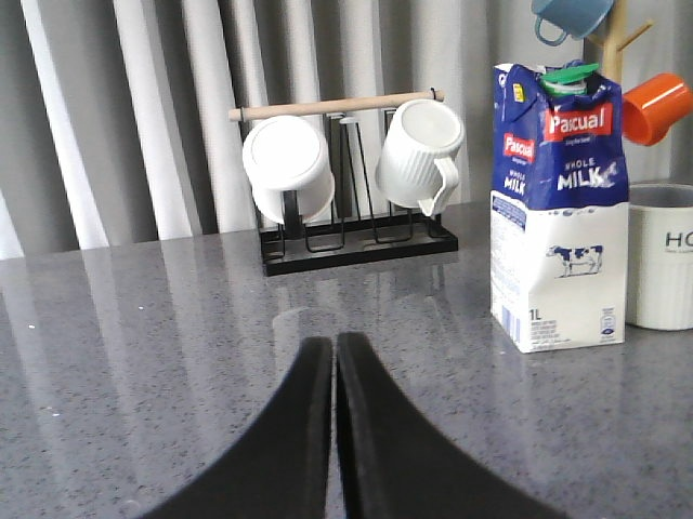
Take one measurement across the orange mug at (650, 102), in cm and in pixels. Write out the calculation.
Physical span: about 6.5 cm
Opposite edges: (639, 85), (668, 128)
Span in pixels = sqrt((668 - 639)^2 + (128 - 85)^2) = 52 px
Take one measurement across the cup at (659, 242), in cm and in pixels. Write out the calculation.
Physical span: about 11.8 cm
Opposite edges: (659, 184), (659, 329)
Span in pixels = 329 - 184 = 145 px
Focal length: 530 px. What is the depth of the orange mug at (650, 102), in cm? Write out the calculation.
Depth = focal length * physical span / span in pixels = 530 * 6.5 / 52 = 66.2 cm
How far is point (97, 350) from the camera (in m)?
0.451
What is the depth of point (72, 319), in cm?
52.0
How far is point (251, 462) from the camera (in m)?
0.069
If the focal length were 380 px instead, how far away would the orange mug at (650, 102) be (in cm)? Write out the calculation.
Depth = focal length * physical span / span in pixels = 380 * 6.5 / 52 = 47.5 cm
